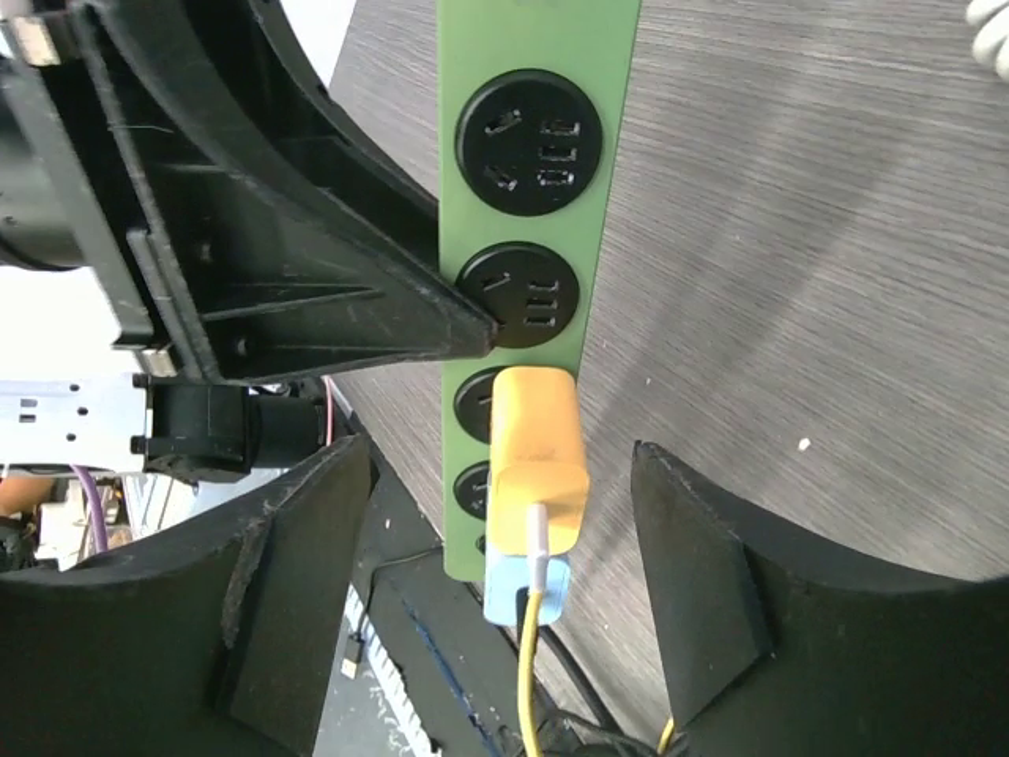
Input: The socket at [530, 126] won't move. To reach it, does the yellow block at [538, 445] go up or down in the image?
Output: up
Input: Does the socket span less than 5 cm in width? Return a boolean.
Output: true
